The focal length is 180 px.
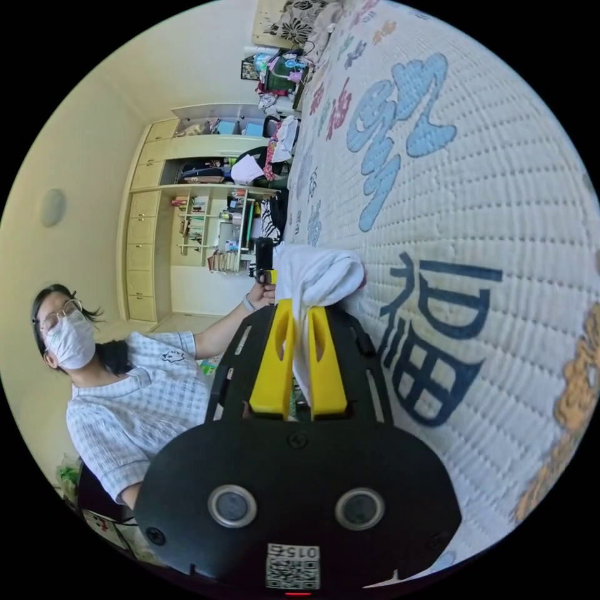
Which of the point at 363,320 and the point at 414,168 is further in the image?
the point at 363,320

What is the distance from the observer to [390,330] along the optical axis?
0.098 metres

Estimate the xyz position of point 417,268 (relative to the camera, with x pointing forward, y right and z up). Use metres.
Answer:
(0.078, 0.059, 0.019)

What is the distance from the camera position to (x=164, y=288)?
7.449ft

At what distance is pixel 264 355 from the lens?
7.8cm

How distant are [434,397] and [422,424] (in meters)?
0.016

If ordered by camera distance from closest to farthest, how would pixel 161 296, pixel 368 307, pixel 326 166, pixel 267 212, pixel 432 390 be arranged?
1. pixel 432 390
2. pixel 368 307
3. pixel 326 166
4. pixel 267 212
5. pixel 161 296

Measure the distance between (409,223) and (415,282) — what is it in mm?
33

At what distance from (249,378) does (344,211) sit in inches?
6.64

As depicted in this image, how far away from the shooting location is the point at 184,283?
2.473 m

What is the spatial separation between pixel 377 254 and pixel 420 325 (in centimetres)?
5.8

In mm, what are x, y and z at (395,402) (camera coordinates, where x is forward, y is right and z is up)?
(82, 53, -55)

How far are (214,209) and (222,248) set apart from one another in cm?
65.0

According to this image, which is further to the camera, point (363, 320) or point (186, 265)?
point (186, 265)

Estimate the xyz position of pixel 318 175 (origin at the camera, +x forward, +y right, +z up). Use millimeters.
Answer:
(252, 27, 219)

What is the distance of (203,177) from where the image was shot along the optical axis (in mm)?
1677

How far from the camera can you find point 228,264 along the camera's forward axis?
2161 mm

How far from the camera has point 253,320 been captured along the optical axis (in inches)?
3.91

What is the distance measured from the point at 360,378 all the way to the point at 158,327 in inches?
114.35

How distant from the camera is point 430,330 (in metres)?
0.069

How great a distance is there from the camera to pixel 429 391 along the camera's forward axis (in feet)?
0.208

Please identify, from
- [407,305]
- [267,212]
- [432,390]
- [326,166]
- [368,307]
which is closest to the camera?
[432,390]

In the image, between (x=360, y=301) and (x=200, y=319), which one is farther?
(x=200, y=319)
